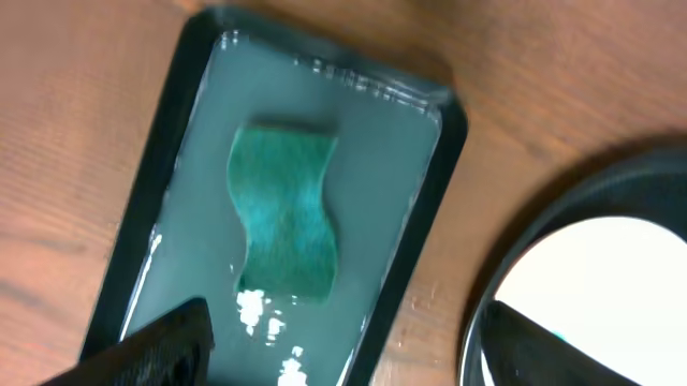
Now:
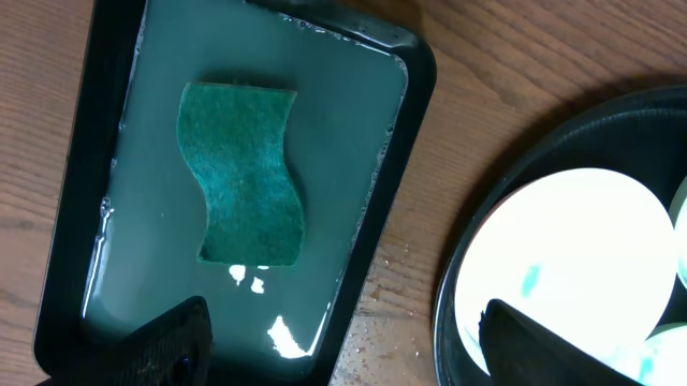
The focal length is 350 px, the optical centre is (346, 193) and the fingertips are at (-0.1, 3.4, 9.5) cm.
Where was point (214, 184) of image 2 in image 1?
[256, 221]
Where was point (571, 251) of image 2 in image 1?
[601, 300]
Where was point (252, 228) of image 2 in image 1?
[288, 264]
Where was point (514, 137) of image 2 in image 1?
[540, 188]
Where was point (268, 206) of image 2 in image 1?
[305, 243]
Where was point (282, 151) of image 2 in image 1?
[321, 193]
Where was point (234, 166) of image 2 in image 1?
[276, 204]
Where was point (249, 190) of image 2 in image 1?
[288, 227]
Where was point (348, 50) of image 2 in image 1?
[386, 104]
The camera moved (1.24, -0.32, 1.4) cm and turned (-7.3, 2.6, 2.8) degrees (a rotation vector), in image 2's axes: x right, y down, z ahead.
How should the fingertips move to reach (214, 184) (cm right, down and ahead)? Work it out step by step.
Match in image 1: (256, 221)
Lens distortion: small
Corrected for the turn = (256, 221) rotated by (7.3, -2.6, -2.8) degrees = (240, 181)
Shift in x = 240 - 214 = 26 px
Pixels from centre = 240 - 346 = -106 px
Depth = (focal length × move right - pixels from centre × move ahead) / shift = (350 × 1.24 - (-106) × 1.4) / 26 = (434 - (-148.4)) / 26 = 582.4 / 26 = 22.4 cm
Right of the camera = (x - centre x) × depth / focal length = (214 - 346) × 22.4 / 350 = -8.4 cm
Down from the camera = (y - centre y) × depth / focal length = (184 - 193) × 22.4 / 350 = -0.6 cm
Offset = (right, down, depth) - fingertips = (-8.4, -0.6, 22.4) - (-0.1, 3.4, 9.5) = (-8.3, -4.0, 12.9) cm
Between the fingers? no
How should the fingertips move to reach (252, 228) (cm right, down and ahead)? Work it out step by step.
Match in image 1: (288, 264)
Lens distortion: small
Corrected for the turn = (288, 264) rotated by (7.3, -2.6, -2.8) degrees = (275, 222)
Shift in x = 275 - 252 = 23 px
Pixels from centre = 275 - 346 = -71 px
Depth = (focal length × move right - pixels from centre × move ahead) / shift = (350 × 1.24 - (-71) × 1.4) / 23 = (434 - (-99.4)) / 23 = 533.4 / 23 = 23.2 cm
Right of the camera = (x - centre x) × depth / focal length = (252 - 346) × 23.2 / 350 = -6.2 cm
Down from the camera = (y - centre y) × depth / focal length = (228 - 193) × 23.2 / 350 = 2.3 cm
Offset = (right, down, depth) - fingertips = (-6.2, 2.3, 23.2) - (-0.1, 3.4, 9.5) = (-6.1, -1.1, 13.7) cm
Between the fingers? no
